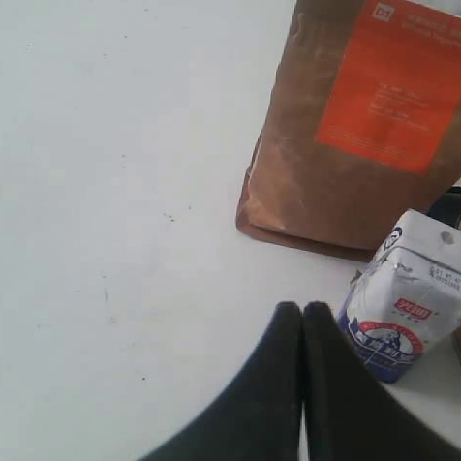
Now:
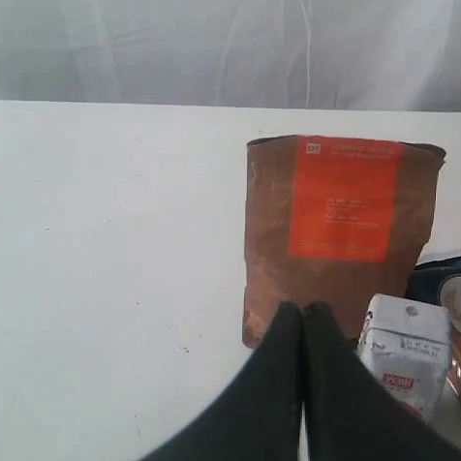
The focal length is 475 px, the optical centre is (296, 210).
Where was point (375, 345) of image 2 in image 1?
[400, 266]
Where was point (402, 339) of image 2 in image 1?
[432, 266]
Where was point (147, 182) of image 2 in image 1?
[153, 21]
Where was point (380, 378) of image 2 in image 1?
[393, 301]
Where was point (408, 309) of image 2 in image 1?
[443, 234]
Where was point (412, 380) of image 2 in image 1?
[429, 311]
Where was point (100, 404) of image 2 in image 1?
[66, 256]
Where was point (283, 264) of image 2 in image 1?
[305, 151]
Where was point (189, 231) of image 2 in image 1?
[193, 90]
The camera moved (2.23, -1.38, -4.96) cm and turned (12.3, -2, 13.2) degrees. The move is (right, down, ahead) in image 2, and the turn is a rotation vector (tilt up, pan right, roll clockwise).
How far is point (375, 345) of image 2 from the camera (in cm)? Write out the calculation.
Same point in image 1: (400, 266)
Lens distortion: small
Corrected for the turn = (400, 266) rotated by (-12.3, 2, -13.2) degrees = (445, 345)
Parallax in x = 445 - 375 = 70 px
Pixels from centre = 445 - 296 = 149 px
Depth = (focal length × move right - pixels from centre × move ahead) / parallax = (475 × 2.23 - 149 × (-4.96)) / 70 = (1059.25 - (-739.04)) / 70 = 1798.29 / 70 = 25.7 cm
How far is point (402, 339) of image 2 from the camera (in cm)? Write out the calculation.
Same point in image 1: (432, 266)
Lens distortion: small
Corrected for the turn = (432, 266) rotated by (-12.3, 2, -13.2) degrees = (478, 337)
Parallax in x = 478 - 402 = 76 px
Pixels from centre = 478 - 296 = 182 px
Depth = (focal length × move right - pixels from centre × move ahead) / parallax = (475 × 2.23 - 182 × (-4.96)) / 76 = (1059.25 - (-902.72)) / 76 = 1961.97 / 76 = 25.8 cm
